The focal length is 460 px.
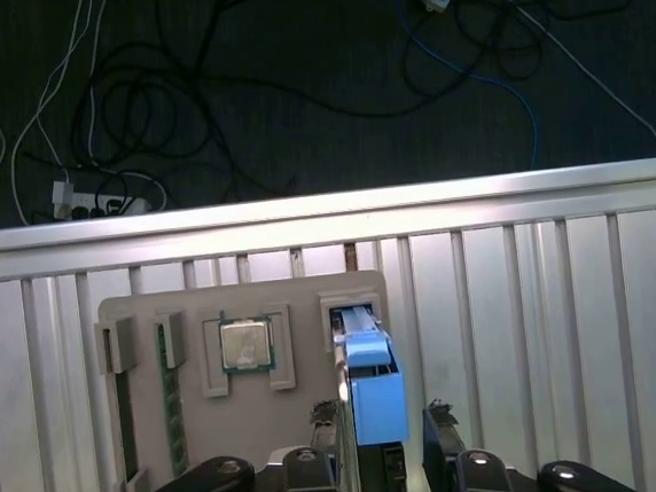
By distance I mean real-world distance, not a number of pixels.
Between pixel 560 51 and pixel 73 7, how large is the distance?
124.5 centimetres

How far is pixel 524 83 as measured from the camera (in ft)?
3.736

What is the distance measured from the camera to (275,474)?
0.107m

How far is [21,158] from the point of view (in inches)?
46.06

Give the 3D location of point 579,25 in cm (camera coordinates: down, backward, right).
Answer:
(-56.4, -113.7, 64.5)

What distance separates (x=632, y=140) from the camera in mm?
1137

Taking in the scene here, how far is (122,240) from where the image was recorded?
0.335 meters

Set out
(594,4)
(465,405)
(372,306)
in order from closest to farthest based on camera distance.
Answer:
(372,306)
(465,405)
(594,4)

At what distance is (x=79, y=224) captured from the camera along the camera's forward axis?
0.334m

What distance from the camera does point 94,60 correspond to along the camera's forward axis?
3.807ft

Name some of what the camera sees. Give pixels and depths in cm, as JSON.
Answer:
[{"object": "grey fixture tray", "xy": [305, 352], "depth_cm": 32.5}, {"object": "disk", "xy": [373, 393], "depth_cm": 17.5}, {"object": "processor chip", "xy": [246, 344], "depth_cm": 31.4}]

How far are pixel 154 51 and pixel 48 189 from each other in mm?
444

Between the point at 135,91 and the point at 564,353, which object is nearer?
the point at 564,353

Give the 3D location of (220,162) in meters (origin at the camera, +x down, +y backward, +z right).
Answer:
(-0.210, -1.146, -0.269)

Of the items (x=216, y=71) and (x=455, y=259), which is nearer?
(x=455, y=259)

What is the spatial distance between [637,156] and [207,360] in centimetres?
124.1

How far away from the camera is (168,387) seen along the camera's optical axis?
1.010 feet

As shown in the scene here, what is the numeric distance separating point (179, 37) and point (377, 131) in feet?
1.823
